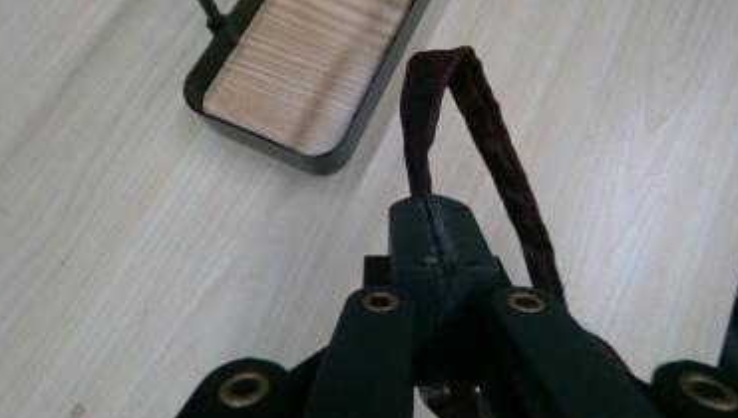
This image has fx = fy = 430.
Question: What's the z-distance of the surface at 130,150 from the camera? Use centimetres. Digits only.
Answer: 26.8

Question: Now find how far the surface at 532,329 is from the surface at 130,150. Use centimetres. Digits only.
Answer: 26.9

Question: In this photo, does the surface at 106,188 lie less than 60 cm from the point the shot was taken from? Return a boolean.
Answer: true

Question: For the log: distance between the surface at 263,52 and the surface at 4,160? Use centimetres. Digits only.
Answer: 17.0

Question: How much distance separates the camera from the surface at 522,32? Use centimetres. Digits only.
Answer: 27.5

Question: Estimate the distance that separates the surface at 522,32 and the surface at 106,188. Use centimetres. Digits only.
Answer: 27.5

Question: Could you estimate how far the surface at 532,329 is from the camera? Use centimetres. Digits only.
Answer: 6.7

